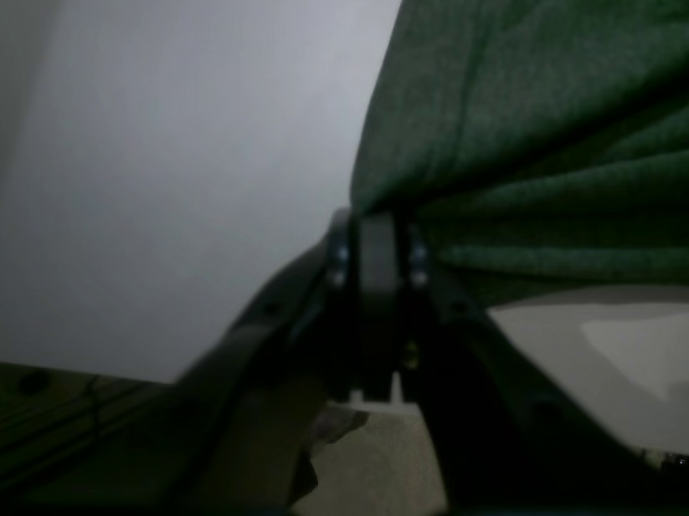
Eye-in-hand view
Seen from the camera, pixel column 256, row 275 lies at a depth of 26 cm.
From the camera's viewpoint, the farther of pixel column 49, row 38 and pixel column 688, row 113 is pixel column 49, row 38.
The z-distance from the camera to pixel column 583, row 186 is 15 cm.
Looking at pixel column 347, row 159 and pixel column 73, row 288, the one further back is pixel column 73, row 288.
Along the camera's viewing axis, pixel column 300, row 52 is 23 cm out.
